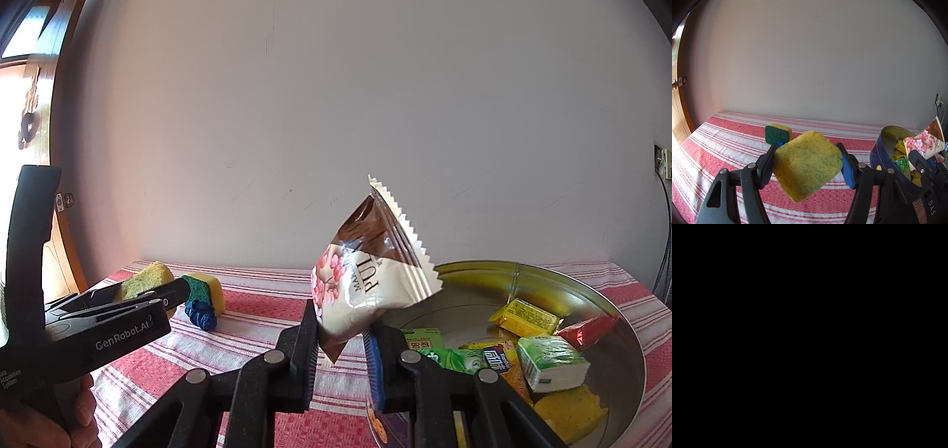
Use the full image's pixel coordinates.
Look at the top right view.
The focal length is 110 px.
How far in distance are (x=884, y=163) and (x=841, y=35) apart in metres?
0.383

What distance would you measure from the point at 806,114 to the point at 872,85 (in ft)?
0.919

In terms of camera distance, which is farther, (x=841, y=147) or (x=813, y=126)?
(x=813, y=126)

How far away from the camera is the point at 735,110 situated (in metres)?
0.410

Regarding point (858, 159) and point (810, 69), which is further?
point (810, 69)

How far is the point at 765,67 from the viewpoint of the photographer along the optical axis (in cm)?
32.4

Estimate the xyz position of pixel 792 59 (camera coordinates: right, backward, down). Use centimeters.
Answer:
(-5.1, -31.0, -19.2)

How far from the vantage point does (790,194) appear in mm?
74

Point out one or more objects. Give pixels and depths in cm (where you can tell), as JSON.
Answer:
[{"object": "packet", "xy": [923, 144]}, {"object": "yellow sponge", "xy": [807, 165], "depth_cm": 8.6}, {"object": "tin", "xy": [885, 163], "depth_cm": 16.6}]

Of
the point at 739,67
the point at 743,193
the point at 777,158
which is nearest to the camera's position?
the point at 743,193

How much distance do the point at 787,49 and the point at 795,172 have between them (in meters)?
0.350

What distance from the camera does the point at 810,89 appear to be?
0.357m

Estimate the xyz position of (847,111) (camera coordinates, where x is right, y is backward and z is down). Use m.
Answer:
(0.152, -0.388, -0.022)

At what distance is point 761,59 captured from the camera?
0.311 meters

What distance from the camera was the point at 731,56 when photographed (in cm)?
29.5

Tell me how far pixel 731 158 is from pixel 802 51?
0.372m

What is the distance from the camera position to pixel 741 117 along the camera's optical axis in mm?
374

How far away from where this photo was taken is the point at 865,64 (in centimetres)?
29.2
